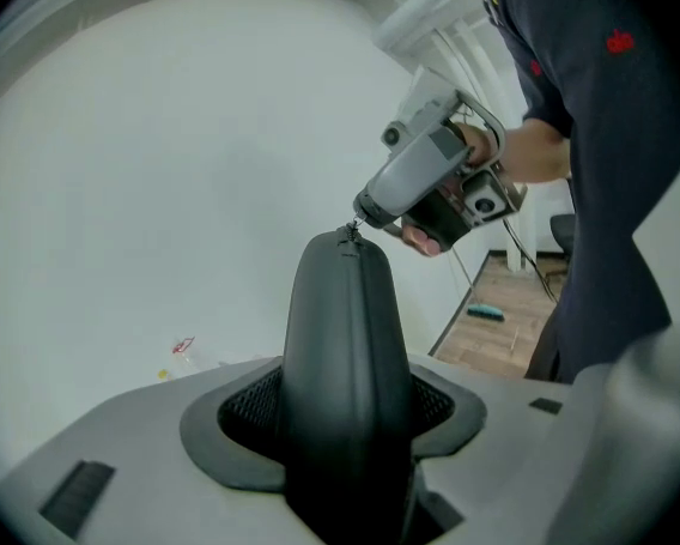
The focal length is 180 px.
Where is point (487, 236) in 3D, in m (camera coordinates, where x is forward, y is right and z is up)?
(1.361, 1.341, 0.318)

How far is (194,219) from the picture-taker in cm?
41.4

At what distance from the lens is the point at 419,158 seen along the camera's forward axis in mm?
97

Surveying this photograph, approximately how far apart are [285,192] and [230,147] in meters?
0.229

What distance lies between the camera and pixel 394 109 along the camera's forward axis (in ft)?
2.550

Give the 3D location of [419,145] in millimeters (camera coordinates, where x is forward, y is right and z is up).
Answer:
(93, 50, 79)

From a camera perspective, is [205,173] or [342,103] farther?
[342,103]

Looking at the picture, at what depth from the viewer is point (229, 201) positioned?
459 millimetres

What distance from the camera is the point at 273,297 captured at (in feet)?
1.816

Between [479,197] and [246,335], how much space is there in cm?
62.6

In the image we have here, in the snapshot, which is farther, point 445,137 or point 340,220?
point 340,220

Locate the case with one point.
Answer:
[346,333]

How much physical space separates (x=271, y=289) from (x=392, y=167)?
1.716ft

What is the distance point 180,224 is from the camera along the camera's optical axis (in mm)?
393

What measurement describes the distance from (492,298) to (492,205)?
4.950ft

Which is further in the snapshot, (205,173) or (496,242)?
(496,242)

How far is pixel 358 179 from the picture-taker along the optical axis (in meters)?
0.685

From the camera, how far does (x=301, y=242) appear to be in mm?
587
